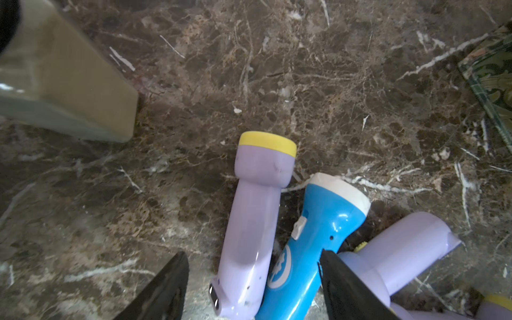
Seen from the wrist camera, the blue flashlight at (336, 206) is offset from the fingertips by 2.4 inches to the right.
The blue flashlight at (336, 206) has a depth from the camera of 5.1 inches.
